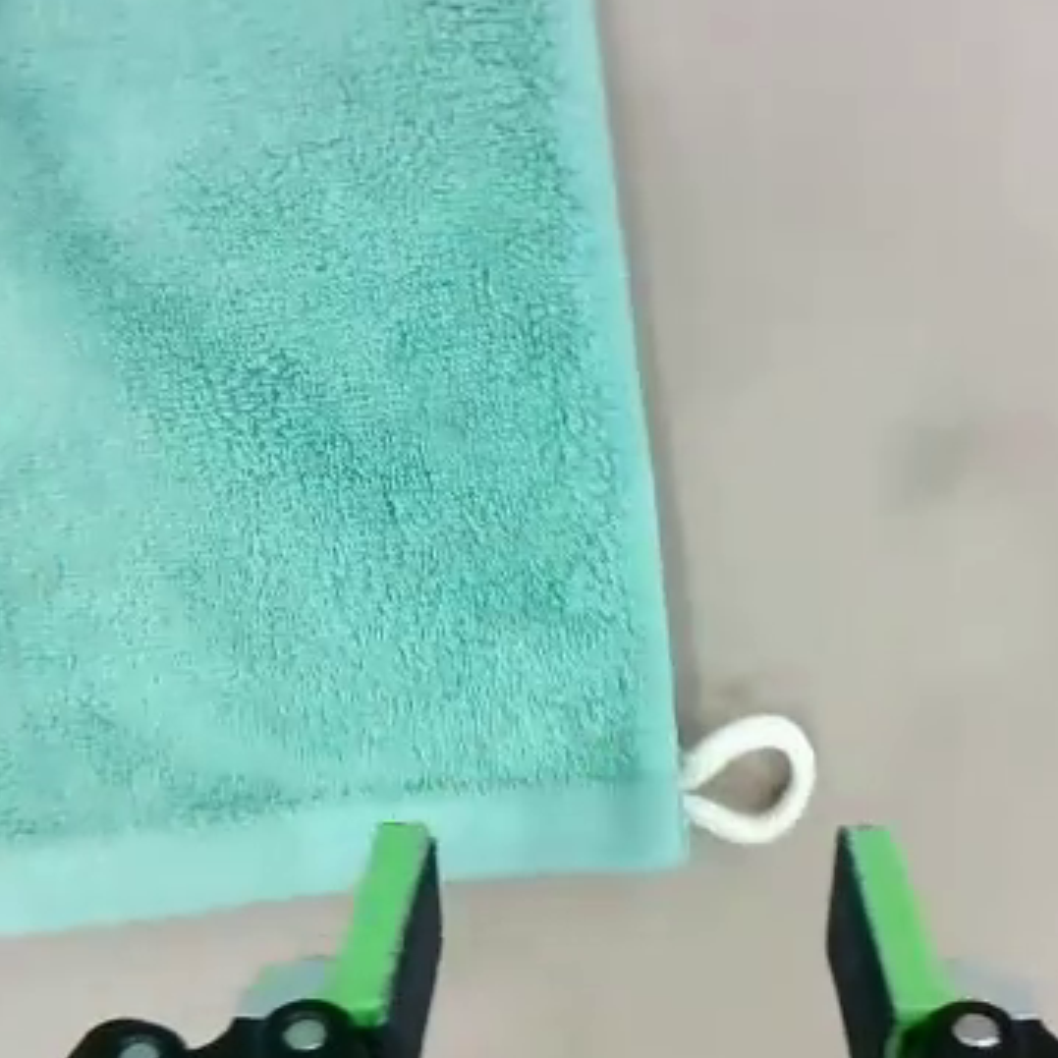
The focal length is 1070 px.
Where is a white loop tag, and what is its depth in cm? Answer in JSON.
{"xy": [758, 735], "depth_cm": 21.3}
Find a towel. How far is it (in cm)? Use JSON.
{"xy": [207, 316], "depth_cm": 18.5}
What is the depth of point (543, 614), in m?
0.20
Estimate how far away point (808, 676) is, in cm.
21.5
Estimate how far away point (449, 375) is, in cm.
19.2
